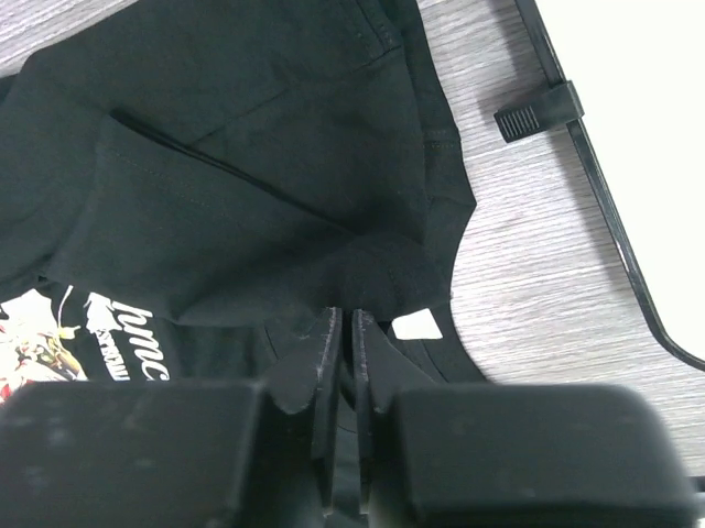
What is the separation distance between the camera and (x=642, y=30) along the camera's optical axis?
0.12 metres

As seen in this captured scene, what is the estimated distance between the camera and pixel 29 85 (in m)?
0.19

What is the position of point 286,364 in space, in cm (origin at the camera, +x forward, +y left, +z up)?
(9.1, 1.4, -2.1)

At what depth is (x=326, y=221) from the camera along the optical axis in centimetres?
20.4

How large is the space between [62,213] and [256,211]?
0.10 meters

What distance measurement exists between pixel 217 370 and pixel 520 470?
26.2cm

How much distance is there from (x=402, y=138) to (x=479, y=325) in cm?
10.9

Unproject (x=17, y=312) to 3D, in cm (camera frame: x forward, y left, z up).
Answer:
(27.1, 21.5, -3.1)

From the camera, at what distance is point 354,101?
0.18 meters

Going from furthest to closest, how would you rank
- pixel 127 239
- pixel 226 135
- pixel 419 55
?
pixel 127 239, pixel 226 135, pixel 419 55

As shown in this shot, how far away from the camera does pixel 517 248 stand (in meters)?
0.21

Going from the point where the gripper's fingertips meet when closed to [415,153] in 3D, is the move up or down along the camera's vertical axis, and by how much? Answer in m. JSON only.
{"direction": "up", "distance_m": 0.065}

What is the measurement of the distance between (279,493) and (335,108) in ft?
0.52

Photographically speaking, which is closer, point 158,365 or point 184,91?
point 184,91

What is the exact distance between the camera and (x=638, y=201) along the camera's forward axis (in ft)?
0.51

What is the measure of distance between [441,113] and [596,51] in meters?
0.06

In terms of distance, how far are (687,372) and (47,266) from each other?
13.72 inches

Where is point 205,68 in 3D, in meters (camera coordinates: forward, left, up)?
(0.185, 0.064, 0.084)

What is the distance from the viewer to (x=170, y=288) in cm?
22.5

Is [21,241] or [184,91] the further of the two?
[21,241]

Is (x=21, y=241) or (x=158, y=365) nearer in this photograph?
(x=21, y=241)

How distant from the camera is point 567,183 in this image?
0.625 ft

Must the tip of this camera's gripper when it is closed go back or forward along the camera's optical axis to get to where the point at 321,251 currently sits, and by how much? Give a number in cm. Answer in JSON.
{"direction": "forward", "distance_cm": 5.4}

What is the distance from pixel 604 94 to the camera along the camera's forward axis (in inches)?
5.60

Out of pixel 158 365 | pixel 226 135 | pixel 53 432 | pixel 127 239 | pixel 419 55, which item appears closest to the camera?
pixel 53 432

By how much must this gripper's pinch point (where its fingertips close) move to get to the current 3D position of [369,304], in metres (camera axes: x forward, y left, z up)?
(0.029, -0.009, 0.001)

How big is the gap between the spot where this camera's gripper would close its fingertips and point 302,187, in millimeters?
79
